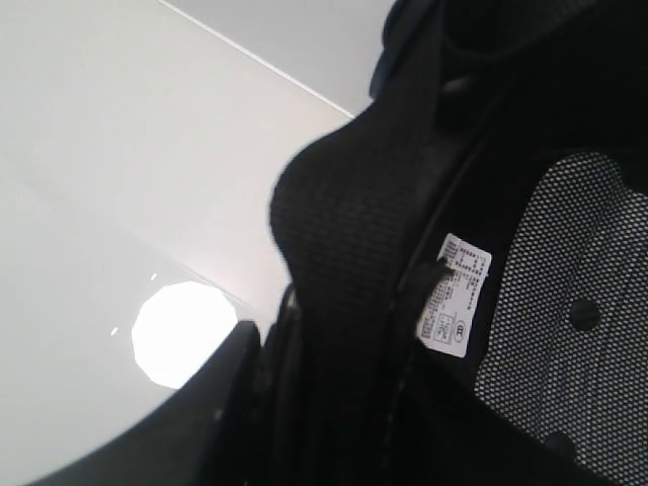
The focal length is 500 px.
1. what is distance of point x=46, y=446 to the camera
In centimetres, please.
47.3
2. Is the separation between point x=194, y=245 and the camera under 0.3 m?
nope
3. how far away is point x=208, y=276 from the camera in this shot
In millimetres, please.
494
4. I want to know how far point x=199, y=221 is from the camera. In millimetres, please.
491
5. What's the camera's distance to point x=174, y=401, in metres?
0.081
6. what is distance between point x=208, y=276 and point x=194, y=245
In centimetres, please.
3.4
